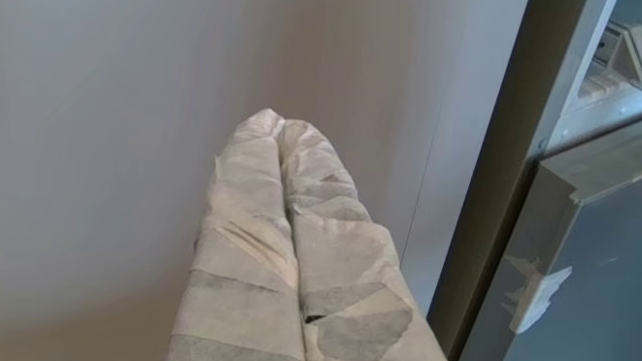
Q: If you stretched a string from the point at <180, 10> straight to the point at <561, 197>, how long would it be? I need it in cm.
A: ~42.0 centimetres
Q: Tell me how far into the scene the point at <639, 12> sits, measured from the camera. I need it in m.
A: ~0.621 metres
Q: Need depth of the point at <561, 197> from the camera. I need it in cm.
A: ~62.7 centimetres
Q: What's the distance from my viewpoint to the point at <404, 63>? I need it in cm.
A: ~49.2 centimetres
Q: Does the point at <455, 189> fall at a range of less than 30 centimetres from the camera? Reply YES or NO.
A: NO
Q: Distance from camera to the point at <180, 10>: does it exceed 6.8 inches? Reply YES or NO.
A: YES
